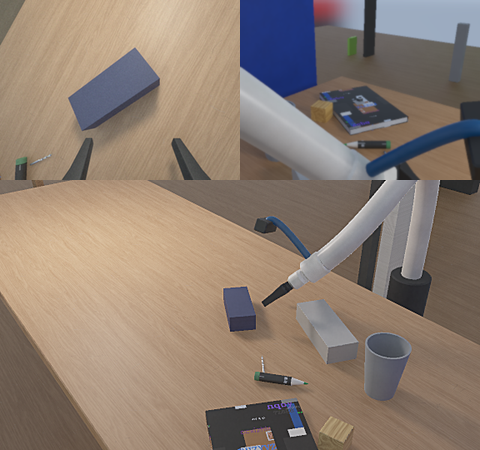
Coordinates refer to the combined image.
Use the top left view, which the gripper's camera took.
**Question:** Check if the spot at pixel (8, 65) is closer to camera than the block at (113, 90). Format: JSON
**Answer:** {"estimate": false}

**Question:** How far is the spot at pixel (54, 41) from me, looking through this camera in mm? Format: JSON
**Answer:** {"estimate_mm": 246}

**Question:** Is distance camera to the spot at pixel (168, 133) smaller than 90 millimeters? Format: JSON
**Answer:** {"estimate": false}

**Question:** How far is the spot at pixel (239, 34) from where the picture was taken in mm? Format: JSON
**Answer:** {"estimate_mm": 143}

